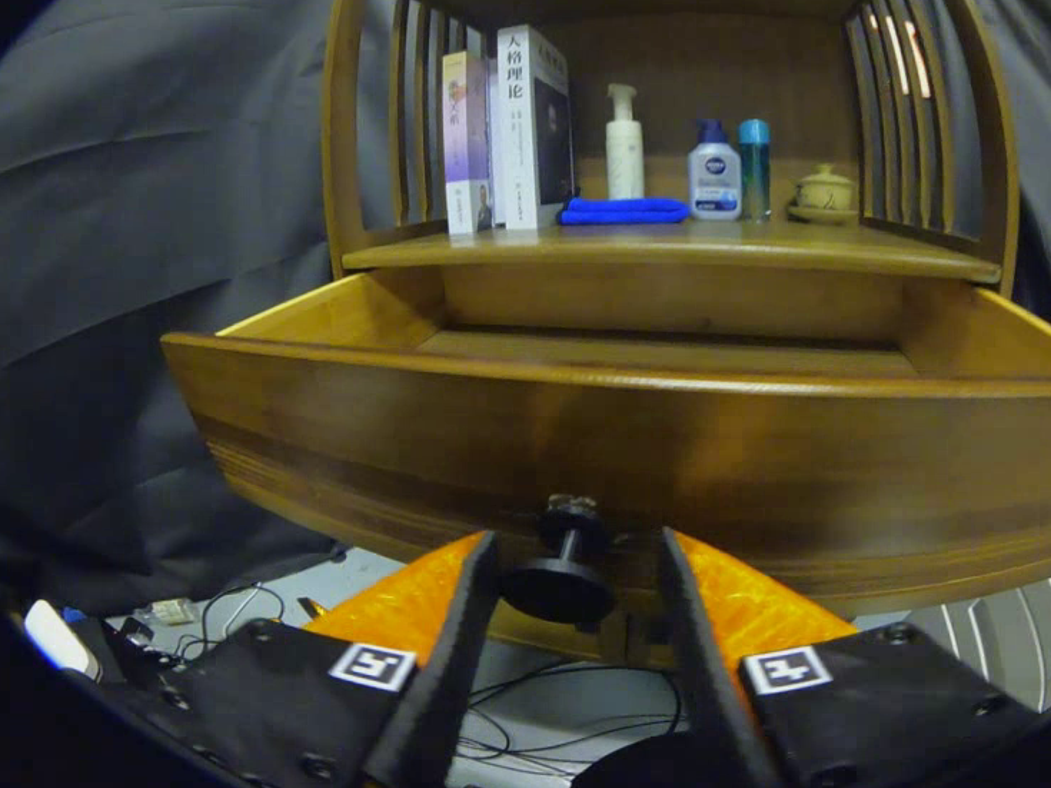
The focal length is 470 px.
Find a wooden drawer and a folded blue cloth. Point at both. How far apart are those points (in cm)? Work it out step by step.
Wooden drawer: pixel (667, 451), depth ≈ 14.2 cm
Folded blue cloth: pixel (624, 209), depth ≈ 47.4 cm
Gap across the image ≈ 21.1 cm
Depth gap = 47.4 − 14.2 = 33.2 cm
Straight-line distance = √(gap across the image² + depth gap²) = √(21.1² + 33.2²) = 39.3 cm
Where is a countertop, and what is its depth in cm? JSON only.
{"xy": [927, 258], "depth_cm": 26.2}
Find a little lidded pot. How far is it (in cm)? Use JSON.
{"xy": [824, 195], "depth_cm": 47.1}
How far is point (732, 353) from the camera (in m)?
0.411
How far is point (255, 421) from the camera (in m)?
0.199
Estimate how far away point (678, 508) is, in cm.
15.2
